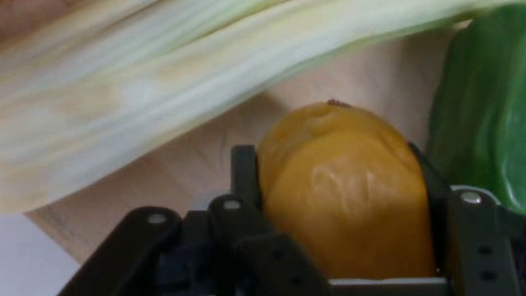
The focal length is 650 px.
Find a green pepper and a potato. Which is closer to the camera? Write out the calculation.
Green pepper: pixel (502, 105), depth ≈ 20.4 cm
Potato: pixel (348, 191), depth ≈ 15.5 cm
Comparison: 15.5 < 20.4
Closer to the camera: potato
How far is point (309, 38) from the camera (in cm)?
22.9
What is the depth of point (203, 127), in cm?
24.8
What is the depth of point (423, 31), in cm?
26.9
